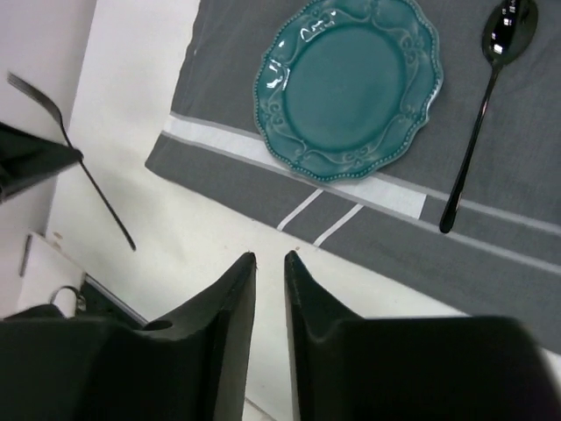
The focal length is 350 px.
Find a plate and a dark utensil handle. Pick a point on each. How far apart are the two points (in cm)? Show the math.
Plate: pixel (349, 79), depth ~ 36.8 cm
Dark utensil handle: pixel (449, 217), depth ~ 32.2 cm
Gap in the image plane ~ 16.9 cm
Depth gap = 36.8 - 32.2 = 4.6 cm
Distance = sqrt(gap in the image plane**2 + depth gap**2) = sqrt(16.9**2 + 4.6**2) = 17.5 cm
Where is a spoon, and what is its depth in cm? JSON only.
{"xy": [509, 31], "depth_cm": 29.4}
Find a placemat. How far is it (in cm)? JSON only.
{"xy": [497, 265], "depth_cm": 30.1}
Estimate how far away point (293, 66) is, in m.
0.401
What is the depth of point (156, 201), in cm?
52.7
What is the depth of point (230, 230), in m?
0.456
